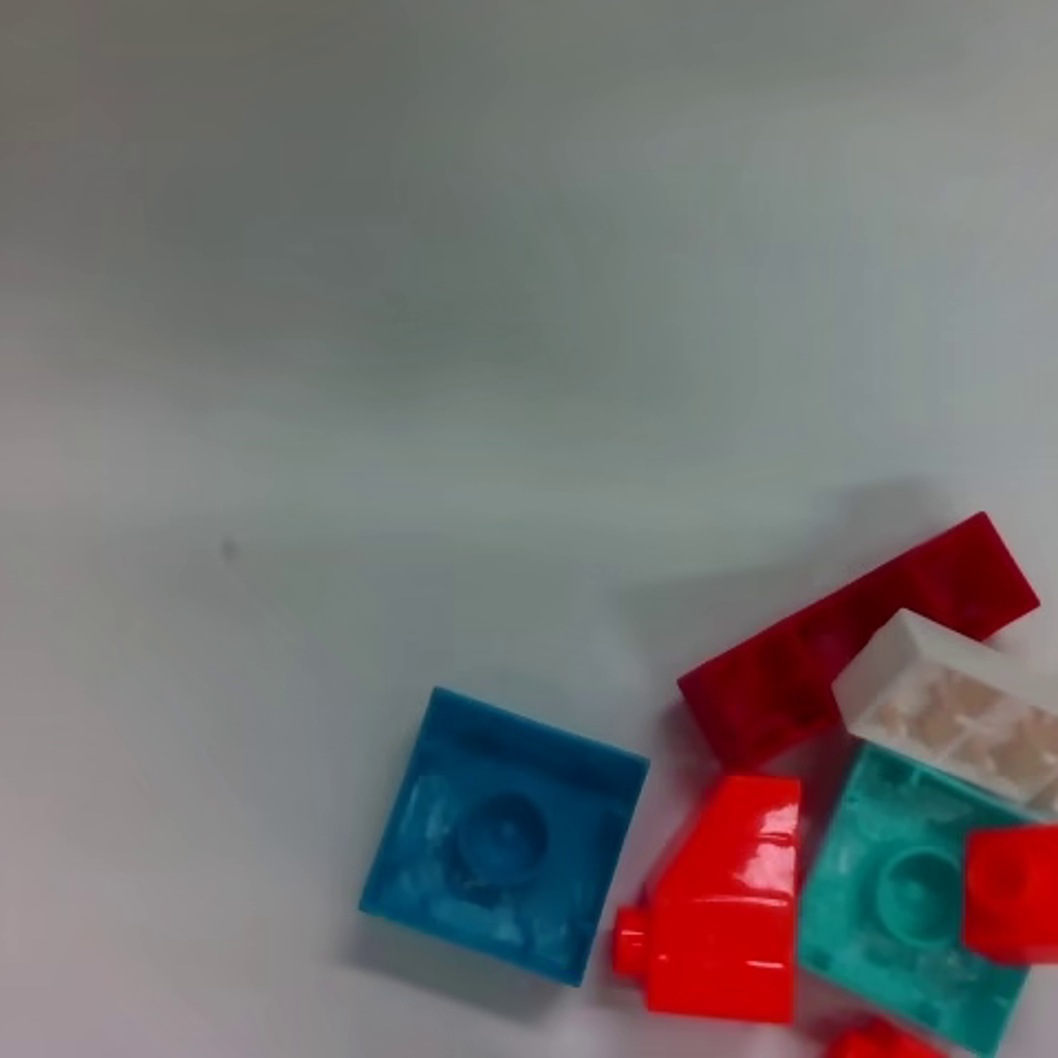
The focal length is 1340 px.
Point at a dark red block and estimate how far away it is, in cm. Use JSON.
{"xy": [856, 638], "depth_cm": 18.7}
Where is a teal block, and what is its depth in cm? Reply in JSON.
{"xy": [911, 902], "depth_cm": 18.0}
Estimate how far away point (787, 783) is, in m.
0.18
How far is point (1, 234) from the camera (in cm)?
20.4
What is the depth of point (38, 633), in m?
0.20
